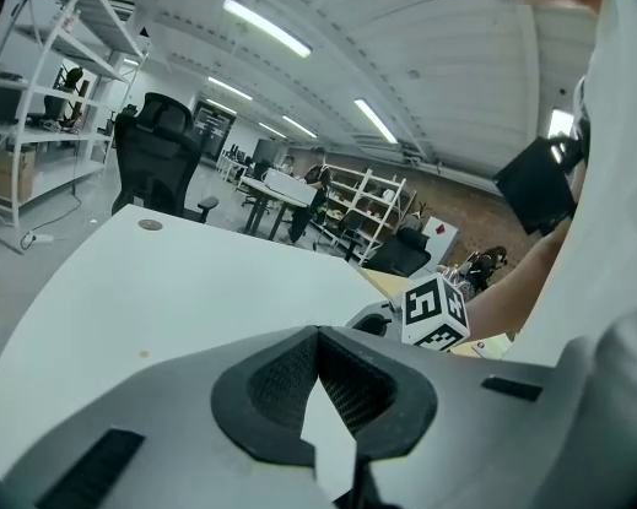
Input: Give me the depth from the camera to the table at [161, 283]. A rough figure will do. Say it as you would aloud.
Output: twenty-four centimetres
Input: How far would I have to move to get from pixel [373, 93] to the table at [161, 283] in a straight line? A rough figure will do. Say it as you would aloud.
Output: three hundred fifty-nine centimetres
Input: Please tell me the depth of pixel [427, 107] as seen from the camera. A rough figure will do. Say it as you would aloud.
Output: two hundred seven centimetres
